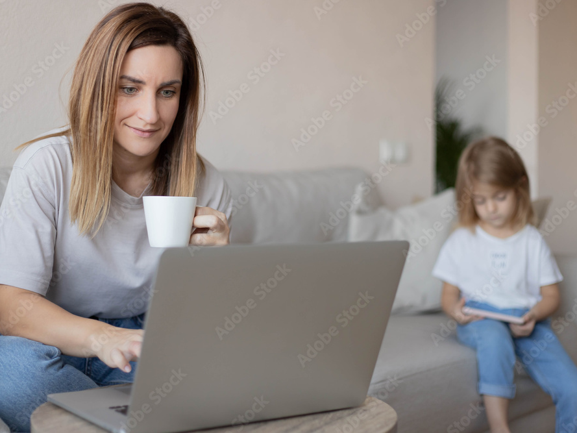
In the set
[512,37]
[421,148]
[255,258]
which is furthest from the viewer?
[512,37]

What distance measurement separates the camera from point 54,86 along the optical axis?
5.15 ft

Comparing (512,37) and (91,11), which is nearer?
(91,11)

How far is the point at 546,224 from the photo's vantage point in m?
3.69

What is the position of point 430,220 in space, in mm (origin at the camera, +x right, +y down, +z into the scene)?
(525, 14, 2102)

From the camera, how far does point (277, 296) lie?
651 mm

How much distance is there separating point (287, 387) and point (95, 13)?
1.35 metres

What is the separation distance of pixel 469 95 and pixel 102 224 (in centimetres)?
351

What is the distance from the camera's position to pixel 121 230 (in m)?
1.12

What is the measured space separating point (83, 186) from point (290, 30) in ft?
4.38

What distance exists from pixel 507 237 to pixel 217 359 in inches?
57.8

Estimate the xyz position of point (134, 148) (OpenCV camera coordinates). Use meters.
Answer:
(-0.29, -0.13, 1.08)

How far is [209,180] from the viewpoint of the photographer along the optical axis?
1256 millimetres

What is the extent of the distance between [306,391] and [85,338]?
35 cm

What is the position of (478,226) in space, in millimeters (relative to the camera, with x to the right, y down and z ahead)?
(641, 35, 1925)

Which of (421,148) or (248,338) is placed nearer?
(248,338)

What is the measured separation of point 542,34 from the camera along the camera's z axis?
3.46 metres

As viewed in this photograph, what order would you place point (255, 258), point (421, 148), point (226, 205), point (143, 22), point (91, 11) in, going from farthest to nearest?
point (421, 148) → point (91, 11) → point (226, 205) → point (143, 22) → point (255, 258)

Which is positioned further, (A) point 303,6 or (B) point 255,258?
(A) point 303,6

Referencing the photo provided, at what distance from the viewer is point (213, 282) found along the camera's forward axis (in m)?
0.60

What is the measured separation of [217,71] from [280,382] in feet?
4.67

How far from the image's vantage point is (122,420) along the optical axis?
667 millimetres

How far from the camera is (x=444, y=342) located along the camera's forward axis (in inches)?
65.6
